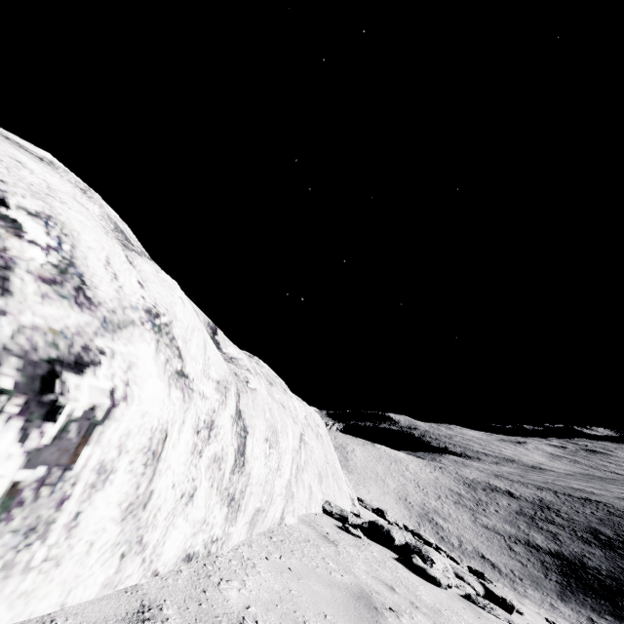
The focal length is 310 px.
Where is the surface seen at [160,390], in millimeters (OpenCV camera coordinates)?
(-1038, 538, 2137)

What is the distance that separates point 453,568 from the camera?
28.8ft

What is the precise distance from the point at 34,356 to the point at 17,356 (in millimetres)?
63

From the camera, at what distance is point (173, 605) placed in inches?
81.3

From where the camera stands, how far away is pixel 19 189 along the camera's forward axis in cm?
210

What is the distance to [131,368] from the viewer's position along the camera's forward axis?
6.46 ft

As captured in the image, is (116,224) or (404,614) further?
(404,614)

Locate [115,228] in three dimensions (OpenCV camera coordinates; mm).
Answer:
(-2192, -930, 3480)

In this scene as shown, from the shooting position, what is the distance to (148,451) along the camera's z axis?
2.00m

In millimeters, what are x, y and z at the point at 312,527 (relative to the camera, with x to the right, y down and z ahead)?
(9, 4207, 6078)

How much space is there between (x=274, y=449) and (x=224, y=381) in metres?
1.61

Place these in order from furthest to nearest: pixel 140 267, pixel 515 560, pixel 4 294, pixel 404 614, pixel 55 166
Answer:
pixel 515 560 → pixel 404 614 → pixel 55 166 → pixel 140 267 → pixel 4 294

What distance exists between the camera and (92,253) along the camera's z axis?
7.47 ft

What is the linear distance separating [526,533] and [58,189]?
8051cm

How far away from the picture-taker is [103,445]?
1.73 metres

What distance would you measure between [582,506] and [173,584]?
10677cm

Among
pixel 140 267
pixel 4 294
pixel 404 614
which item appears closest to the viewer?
pixel 4 294

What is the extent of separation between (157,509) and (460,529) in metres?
69.3

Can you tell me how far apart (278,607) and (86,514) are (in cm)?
192

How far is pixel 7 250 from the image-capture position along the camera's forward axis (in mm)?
1683

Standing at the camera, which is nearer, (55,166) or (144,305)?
(144,305)

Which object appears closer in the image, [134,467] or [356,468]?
[134,467]

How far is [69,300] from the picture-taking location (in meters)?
1.81
